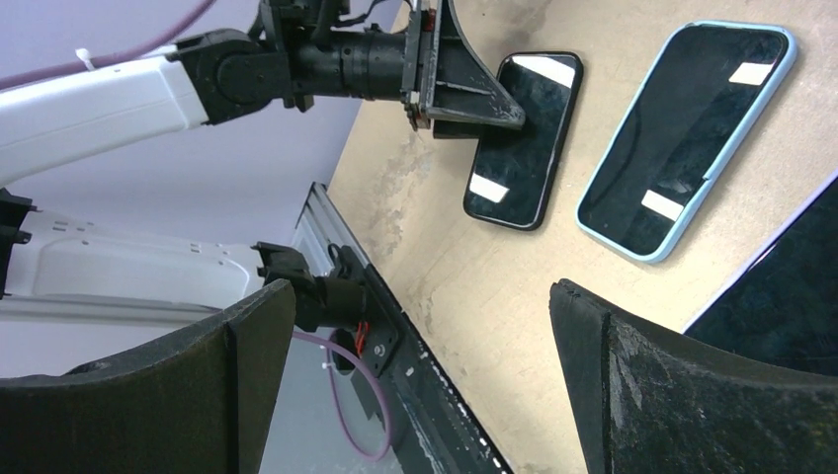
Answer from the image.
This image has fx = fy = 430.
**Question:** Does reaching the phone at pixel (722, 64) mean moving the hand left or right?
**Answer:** Right.

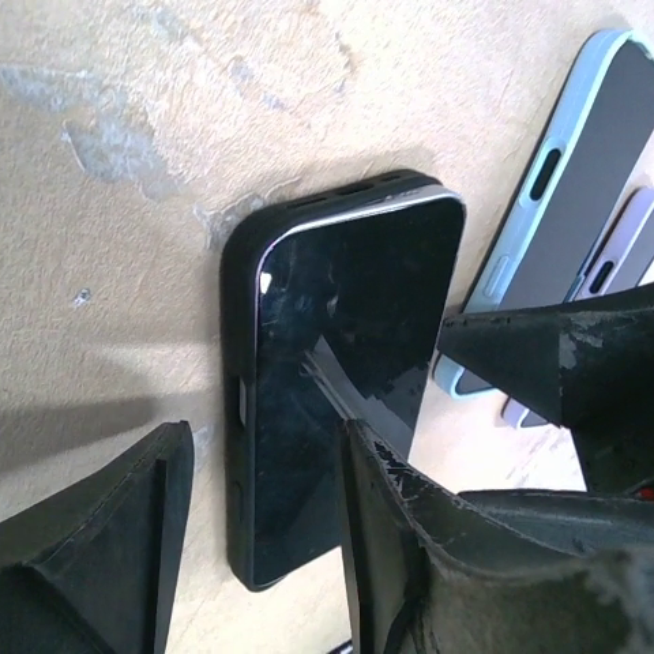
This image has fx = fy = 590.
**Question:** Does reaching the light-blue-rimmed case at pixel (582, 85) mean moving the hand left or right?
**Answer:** Right.

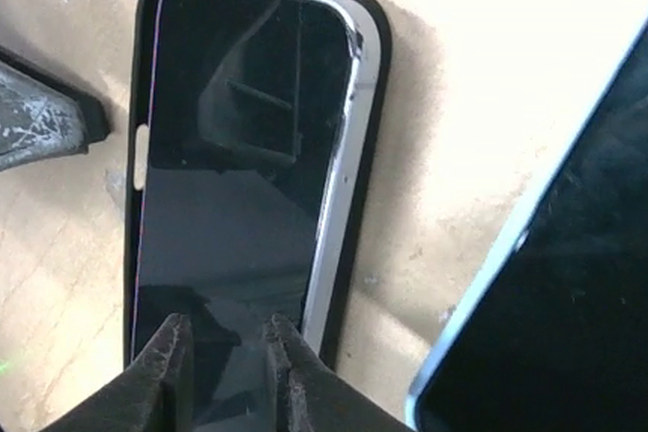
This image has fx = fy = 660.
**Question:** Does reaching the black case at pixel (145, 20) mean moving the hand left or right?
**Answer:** Left.

